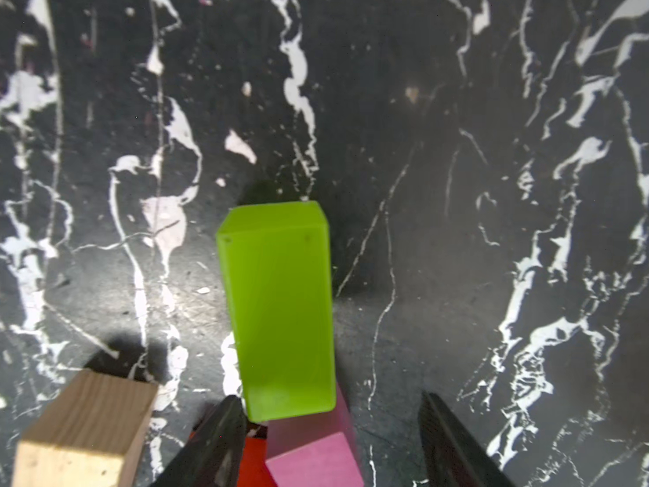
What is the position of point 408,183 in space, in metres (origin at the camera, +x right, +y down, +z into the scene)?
(0.031, -0.021, 0.108)

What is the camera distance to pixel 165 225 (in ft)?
0.343

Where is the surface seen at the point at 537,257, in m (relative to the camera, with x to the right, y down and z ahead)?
(0.092, 0.006, 0.124)

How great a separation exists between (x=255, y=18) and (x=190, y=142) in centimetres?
4.0

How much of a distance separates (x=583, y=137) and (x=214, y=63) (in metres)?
0.135

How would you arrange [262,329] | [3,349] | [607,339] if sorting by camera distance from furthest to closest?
[607,339], [3,349], [262,329]

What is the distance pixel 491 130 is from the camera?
105mm

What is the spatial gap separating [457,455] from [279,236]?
6.5cm

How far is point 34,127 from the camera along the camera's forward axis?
0.092 meters

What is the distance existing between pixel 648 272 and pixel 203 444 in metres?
0.196

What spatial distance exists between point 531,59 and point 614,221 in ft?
0.255

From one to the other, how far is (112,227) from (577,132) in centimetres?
17.2

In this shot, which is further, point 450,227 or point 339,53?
point 450,227

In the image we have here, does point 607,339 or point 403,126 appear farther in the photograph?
point 607,339

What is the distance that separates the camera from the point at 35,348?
0.114 metres

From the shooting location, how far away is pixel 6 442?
12.5 centimetres

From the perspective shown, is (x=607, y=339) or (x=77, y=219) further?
(x=607, y=339)

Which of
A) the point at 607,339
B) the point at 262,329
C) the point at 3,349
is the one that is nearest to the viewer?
the point at 262,329

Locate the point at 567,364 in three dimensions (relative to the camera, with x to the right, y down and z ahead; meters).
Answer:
(0.124, 0.057, 0.146)

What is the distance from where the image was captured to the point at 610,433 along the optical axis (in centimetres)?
16.7

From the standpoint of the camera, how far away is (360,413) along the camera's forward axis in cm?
14.1

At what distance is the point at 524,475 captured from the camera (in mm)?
61

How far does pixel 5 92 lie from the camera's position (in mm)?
88
